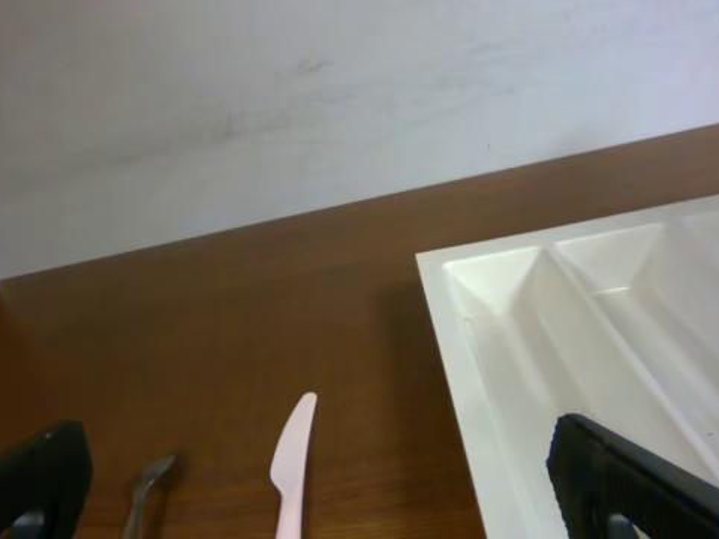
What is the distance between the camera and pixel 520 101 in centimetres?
55.8

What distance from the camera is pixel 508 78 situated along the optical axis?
545 millimetres

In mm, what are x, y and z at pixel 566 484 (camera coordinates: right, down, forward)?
(38, 40, 92)

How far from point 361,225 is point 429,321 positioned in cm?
19.6

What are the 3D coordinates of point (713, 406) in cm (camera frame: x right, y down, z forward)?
(19.2, 7.5, 27.7)

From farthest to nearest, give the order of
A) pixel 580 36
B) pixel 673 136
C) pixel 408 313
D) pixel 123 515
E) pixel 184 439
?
pixel 673 136 > pixel 580 36 > pixel 408 313 > pixel 184 439 > pixel 123 515

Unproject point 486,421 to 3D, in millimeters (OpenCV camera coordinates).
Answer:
(59, 72, 234)

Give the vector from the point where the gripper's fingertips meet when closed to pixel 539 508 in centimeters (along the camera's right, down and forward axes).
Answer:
(9.7, 8.4, 15.1)

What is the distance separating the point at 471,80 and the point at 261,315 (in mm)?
344

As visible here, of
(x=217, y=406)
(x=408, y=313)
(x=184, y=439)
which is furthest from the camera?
(x=408, y=313)

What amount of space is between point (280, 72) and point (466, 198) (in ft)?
0.81

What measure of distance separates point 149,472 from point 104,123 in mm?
421

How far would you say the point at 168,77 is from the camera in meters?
0.52

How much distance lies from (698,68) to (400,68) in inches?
12.68

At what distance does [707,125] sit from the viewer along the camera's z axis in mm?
581

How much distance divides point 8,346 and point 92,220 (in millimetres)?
190

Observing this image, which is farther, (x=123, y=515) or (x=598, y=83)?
(x=598, y=83)

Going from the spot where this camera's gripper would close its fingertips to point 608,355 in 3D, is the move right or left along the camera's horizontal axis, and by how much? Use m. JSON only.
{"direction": "right", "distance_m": 0.142}

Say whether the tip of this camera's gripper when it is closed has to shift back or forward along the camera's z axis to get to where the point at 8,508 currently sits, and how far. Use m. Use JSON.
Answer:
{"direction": "back", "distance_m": 0.027}

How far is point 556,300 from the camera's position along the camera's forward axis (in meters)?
0.34

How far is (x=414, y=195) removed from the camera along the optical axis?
0.59 metres

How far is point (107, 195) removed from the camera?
0.59 meters

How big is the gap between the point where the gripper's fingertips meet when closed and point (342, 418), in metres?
0.23

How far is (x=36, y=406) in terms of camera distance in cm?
39.1

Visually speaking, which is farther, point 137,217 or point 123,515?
point 137,217

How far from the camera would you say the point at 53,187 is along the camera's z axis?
58.0cm

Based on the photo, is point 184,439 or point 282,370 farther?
point 282,370
